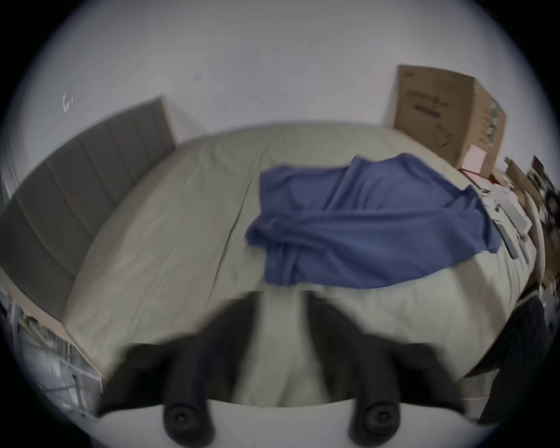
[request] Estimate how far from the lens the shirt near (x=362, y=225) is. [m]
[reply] I'd say 0.241 m.
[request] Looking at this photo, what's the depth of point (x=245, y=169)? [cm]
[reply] Its depth is about 43.7 cm.
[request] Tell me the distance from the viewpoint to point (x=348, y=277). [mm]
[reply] About 183 mm.
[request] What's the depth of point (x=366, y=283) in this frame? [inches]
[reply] Depth: 7.4 in.
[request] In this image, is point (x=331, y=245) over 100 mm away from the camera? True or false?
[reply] true
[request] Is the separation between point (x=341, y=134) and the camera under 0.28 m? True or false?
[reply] false
